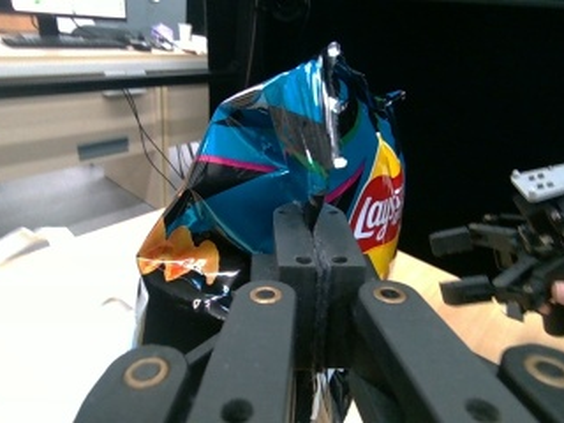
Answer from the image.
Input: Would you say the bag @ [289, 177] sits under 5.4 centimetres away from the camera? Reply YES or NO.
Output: NO.
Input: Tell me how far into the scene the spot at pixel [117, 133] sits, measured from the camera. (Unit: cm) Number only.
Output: 153.4
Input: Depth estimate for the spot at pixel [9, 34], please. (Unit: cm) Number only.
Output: 145.3
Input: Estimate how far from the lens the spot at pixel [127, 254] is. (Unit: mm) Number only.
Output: 423
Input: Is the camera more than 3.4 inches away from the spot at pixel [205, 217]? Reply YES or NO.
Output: YES.
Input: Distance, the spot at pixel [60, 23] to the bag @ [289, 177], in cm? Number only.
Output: 190.8
